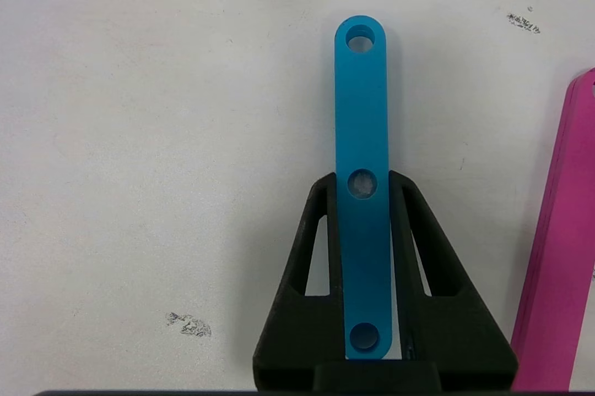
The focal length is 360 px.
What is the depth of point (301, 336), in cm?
7.7
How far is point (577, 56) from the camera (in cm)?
12.6
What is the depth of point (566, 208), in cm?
11.6
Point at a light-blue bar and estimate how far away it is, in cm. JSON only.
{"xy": [362, 137], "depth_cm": 11.7}
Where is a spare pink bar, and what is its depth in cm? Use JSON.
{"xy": [573, 231], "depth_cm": 11.5}
